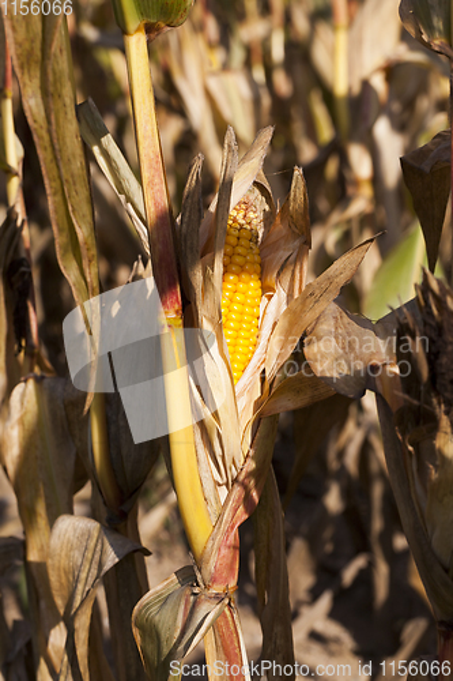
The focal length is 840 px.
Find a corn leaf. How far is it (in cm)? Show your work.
Pixel: (114, 168)
Edges: (82, 102), (148, 254)
Size in pixels = √((148 - 82)² + (254 - 102)²) = 166 px
Real size ≈ 11.9 cm
Distance from the camera = focal length · real size / size in pixels = 840 · 11.9 / 166 = 60.2 cm
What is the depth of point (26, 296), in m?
0.785
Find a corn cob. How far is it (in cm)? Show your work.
Pixel: (241, 286)
Edges: (236, 382), (244, 199)
Size in pixels = √((244 - 236)² + (382 - 199)²) = 183 px
Real size ≈ 13.3 cm
Distance from the camera = focal length · real size / size in pixels = 840 · 13.3 / 183 = 61.0 cm
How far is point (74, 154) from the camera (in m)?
0.619
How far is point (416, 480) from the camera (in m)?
0.562
